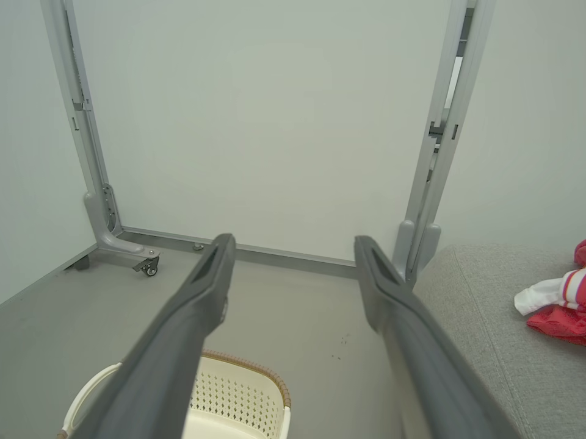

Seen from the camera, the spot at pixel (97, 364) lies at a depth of 0.641m.
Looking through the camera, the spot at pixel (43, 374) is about 0.613m away.
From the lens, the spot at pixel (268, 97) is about 0.766m away.
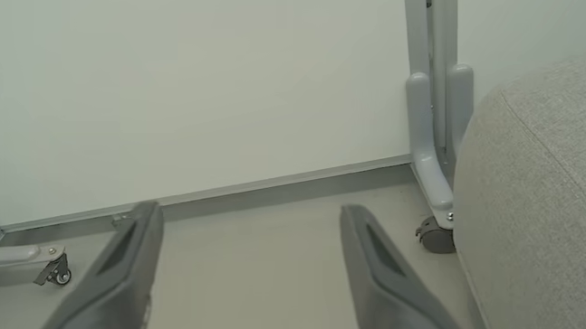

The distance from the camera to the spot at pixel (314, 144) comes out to 0.851m.
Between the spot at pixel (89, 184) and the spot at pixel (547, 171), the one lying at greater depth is the spot at pixel (89, 184).
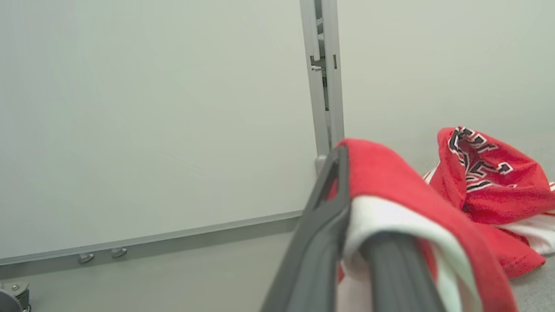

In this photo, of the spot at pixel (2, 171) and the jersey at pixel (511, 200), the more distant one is the spot at pixel (2, 171).
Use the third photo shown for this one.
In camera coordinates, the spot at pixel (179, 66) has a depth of 0.815m.
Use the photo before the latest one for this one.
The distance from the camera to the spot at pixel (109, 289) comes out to 0.079m.
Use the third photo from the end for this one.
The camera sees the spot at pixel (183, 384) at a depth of 0.066m.
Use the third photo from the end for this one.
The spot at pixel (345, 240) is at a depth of 0.888m.
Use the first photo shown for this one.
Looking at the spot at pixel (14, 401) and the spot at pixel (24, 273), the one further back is the spot at pixel (24, 273).
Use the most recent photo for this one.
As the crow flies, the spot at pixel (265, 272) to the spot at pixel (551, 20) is 0.960m.
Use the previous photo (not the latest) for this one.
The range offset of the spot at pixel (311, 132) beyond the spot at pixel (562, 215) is 0.494m.
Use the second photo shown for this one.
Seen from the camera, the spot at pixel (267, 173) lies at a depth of 0.883m.
